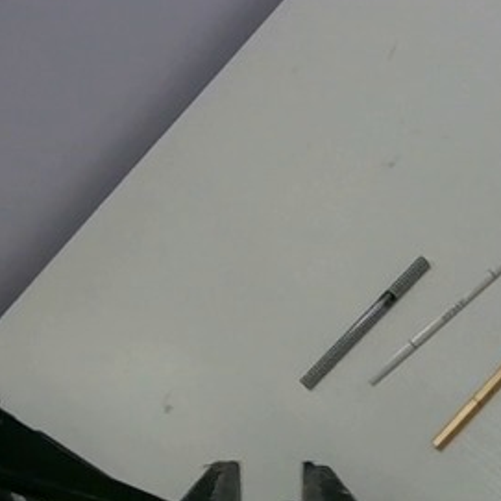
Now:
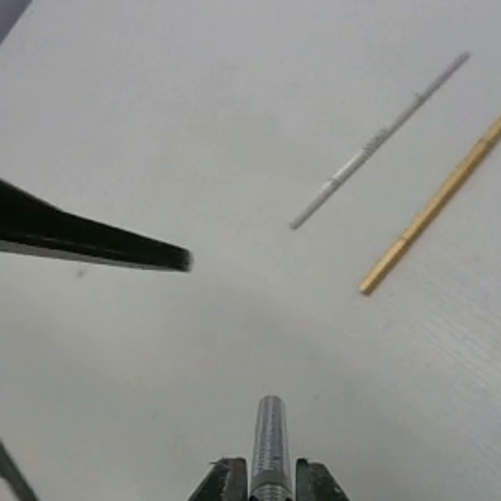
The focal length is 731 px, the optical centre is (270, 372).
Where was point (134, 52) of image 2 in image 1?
[231, 216]
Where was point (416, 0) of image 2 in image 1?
[490, 188]
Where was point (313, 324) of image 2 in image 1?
[389, 474]
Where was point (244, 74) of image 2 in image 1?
[331, 242]
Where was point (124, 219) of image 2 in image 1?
[215, 363]
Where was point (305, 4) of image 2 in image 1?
[389, 184]
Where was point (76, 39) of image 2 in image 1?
[179, 201]
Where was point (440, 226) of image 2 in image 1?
out of view
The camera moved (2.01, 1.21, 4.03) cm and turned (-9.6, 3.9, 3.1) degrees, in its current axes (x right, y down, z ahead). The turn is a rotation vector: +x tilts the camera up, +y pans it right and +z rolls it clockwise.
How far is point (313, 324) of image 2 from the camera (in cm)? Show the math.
Same point in image 1: (389, 474)
Lens distortion: small
Without the rotation = (389, 474) rotated by (9.6, -3.9, -3.1) degrees = (339, 345)
Disparity in x = 339 − 313 = 26 px
Pixels from centre = 339 − 270 = 69 px
Depth = (focal length × move right − pixels from centre × move ahead) ÷ disparity = (731 × 2.01 − 69 × 4.03) ÷ 26 = (1469.31 − 278.07) ÷ 26 = 1191.24 ÷ 26 = 45.8 cm
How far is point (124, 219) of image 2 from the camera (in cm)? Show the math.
Same point in image 1: (215, 363)
Lens distortion: small
Without the rotation = (215, 363) rotated by (9.6, -3.9, -3.1) degrees = (159, 243)
Disparity in x = 159 − 124 = 35 px
Pixels from centre = 159 − 270 = -111 px
Depth = (focal length × move right − pixels from centre × move ahead) ÷ disparity = (731 × 2.01 − (-111) × 4.03) ÷ 35 = (1469.31 − (-447.33)) ÷ 35 = 1916.64 ÷ 35 = 54.8 cm
